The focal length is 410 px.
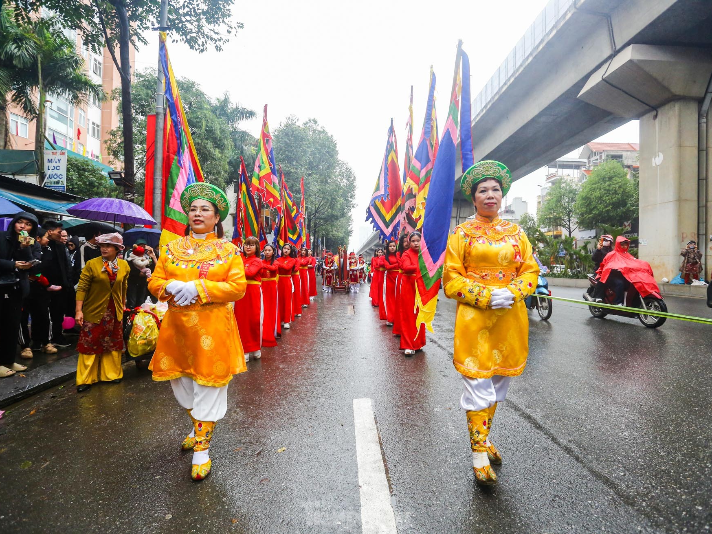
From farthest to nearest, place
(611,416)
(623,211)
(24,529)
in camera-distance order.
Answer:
(623,211) > (611,416) > (24,529)

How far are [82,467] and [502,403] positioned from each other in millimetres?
3351

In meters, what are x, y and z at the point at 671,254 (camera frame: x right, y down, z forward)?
(10.74, -0.43, 13.83)

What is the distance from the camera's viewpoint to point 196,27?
1128 centimetres

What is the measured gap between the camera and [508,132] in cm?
1921

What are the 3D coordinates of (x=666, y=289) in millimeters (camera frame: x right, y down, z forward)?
(10299, 760, 13489)

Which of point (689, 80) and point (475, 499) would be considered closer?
point (475, 499)

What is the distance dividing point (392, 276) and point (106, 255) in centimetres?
527

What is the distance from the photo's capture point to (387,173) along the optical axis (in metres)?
10.1

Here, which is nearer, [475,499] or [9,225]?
[475,499]

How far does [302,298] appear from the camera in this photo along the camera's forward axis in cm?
1206

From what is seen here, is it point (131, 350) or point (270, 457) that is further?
point (131, 350)

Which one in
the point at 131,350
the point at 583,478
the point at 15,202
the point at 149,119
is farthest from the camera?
the point at 15,202

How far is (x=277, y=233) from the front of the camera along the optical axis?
34.3ft

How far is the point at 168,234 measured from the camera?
4048mm

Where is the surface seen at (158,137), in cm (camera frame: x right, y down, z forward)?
(-389, -254, 796)

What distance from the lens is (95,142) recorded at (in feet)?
121

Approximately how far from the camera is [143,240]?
27.1ft

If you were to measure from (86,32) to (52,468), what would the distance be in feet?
40.9

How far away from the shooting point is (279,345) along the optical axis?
663 centimetres

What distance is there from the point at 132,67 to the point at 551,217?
42.0 m

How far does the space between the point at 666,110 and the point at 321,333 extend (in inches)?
576

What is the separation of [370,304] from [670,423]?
33.9ft
